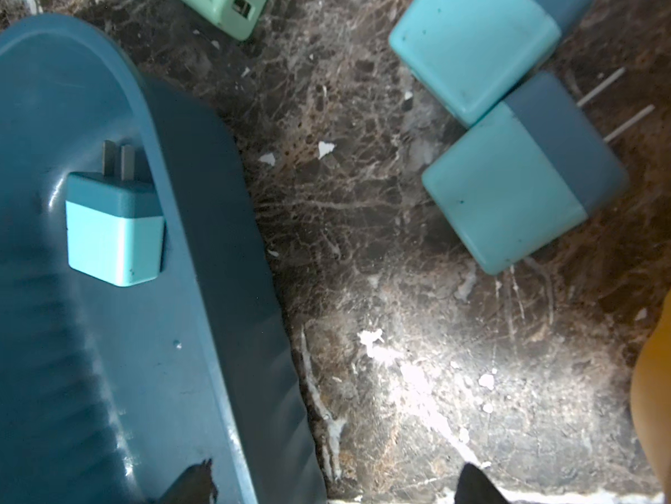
> Which direction, left or right, do you sweep the light blue plug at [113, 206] to get it farther from the gripper, as the camera sees it?
left
> To hide the light blue plug, which half of the photo should you cover, the right or left?
left
